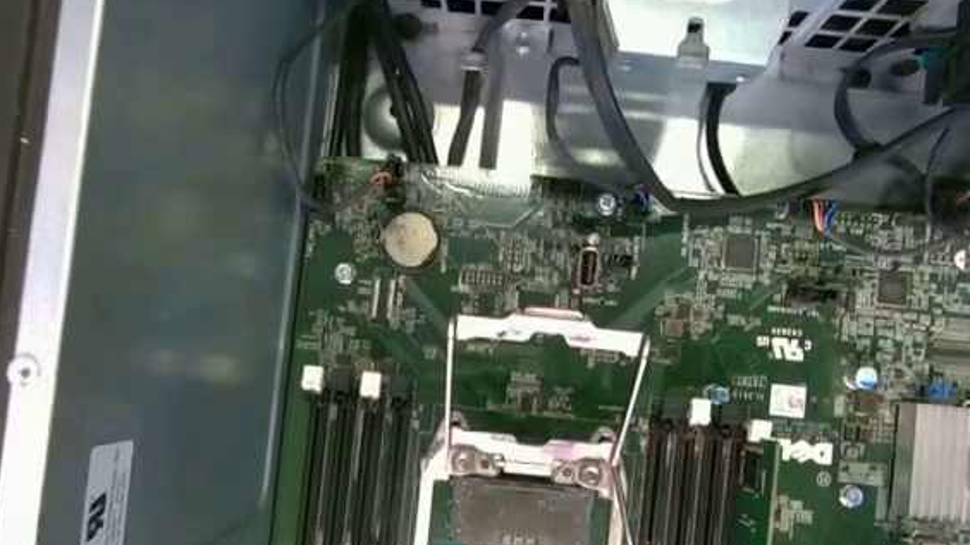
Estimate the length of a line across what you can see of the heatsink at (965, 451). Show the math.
Real size ≈ 4.2 cm
Edge pixels: (960, 525), (969, 408)
Size in pixels = √((969 - 960)² + (525 - 408)²) = 117 px
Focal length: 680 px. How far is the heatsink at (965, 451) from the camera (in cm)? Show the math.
Depth = focal length · real size / size in pixels = 680 · 4.2 / 117 = 24.4 cm
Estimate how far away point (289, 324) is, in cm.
25.2
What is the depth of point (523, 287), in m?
0.255
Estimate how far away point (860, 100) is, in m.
0.271
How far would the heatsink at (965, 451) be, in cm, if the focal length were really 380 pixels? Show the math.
Depth = focal length · real size / size in pixels = 380 · 4.2 / 117 = 13.6 cm
